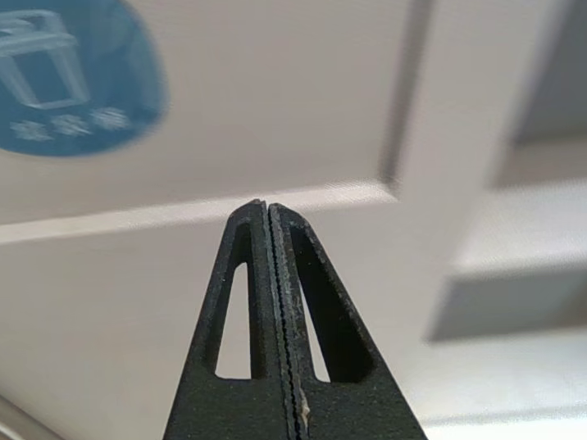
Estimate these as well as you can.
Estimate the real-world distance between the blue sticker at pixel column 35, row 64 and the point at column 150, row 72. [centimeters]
4.6cm
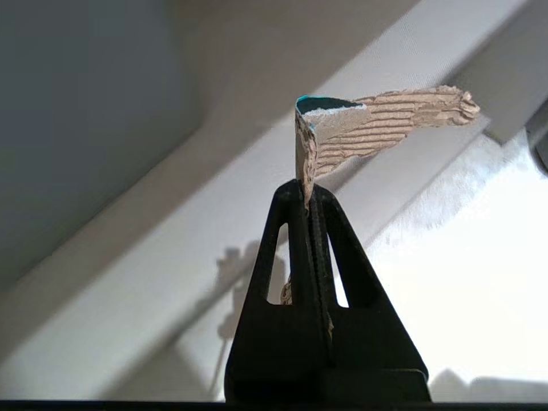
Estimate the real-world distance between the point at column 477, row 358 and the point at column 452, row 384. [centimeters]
6.1cm
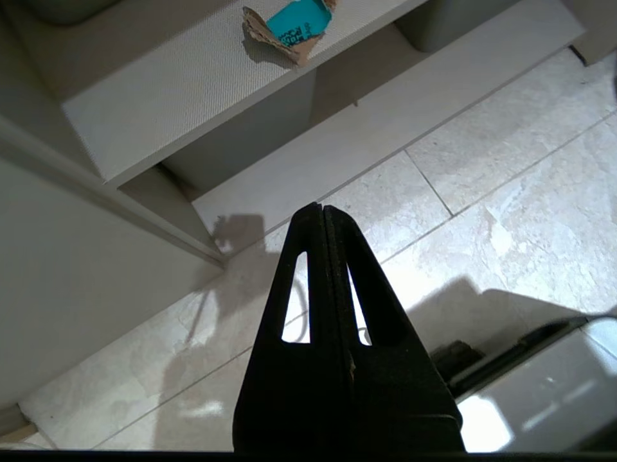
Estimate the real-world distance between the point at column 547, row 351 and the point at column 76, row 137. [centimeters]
47.2cm
